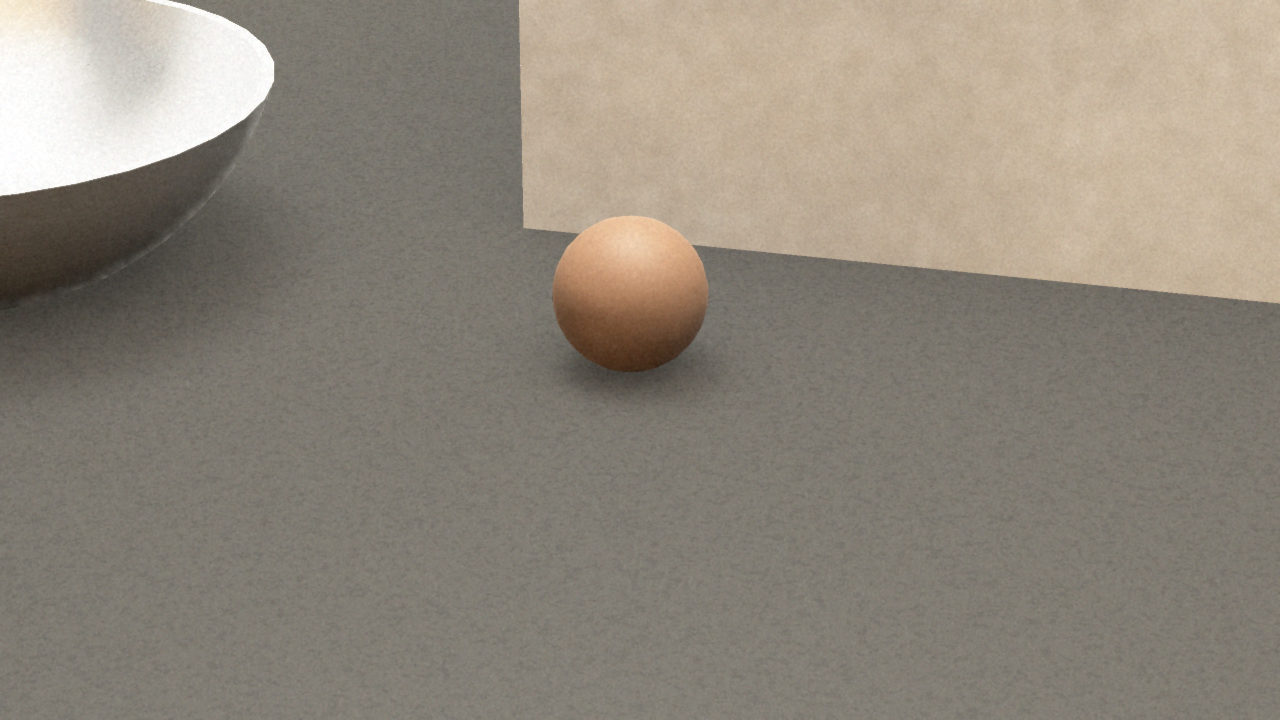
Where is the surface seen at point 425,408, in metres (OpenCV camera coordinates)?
(-0.049, 0.011, 0.668)

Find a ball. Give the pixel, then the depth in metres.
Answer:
[630, 293], 0.663 metres

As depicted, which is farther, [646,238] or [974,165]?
[974,165]

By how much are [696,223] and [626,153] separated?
0.084 ft

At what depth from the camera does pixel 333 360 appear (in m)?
0.691

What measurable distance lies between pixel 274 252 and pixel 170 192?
0.062m

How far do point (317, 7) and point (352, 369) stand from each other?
0.894ft

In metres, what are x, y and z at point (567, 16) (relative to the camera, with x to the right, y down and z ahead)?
(-0.018, -0.087, 0.737)

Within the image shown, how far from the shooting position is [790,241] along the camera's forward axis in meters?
0.747

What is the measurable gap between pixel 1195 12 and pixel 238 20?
344 millimetres

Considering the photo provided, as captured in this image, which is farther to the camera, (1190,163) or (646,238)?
(1190,163)

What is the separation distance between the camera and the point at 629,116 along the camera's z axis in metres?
0.744

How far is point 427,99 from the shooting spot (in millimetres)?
854

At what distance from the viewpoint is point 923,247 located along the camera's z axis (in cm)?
73.8

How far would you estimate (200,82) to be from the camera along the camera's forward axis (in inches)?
30.44

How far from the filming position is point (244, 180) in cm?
79.6

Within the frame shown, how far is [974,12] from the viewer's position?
0.709 meters

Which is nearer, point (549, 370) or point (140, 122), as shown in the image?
point (549, 370)
